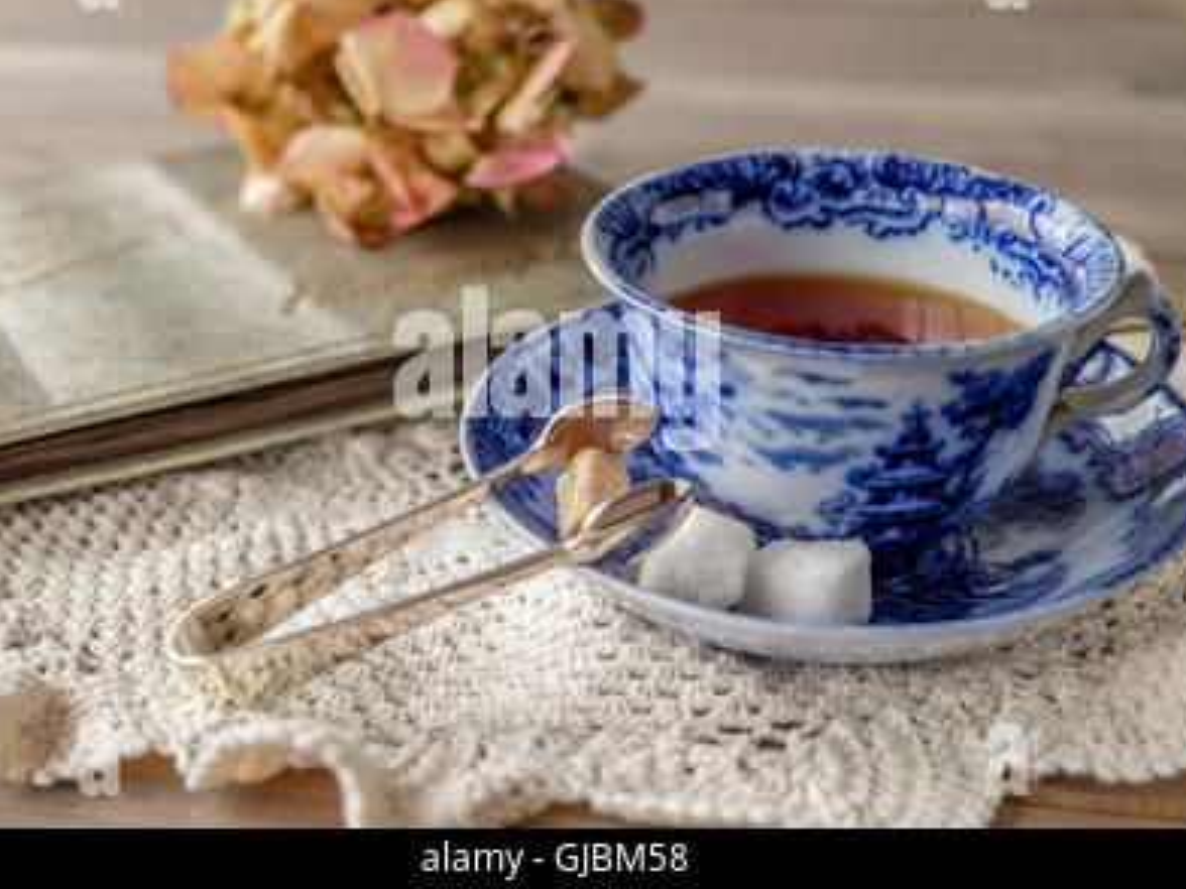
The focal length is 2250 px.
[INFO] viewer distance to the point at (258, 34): 0.563 m
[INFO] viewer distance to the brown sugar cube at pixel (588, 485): 0.425 m
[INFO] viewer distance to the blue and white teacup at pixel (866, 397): 0.403 m
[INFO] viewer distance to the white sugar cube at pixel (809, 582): 0.400 m
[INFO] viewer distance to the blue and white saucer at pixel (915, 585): 0.430 m
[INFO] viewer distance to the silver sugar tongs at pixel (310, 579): 0.413 m
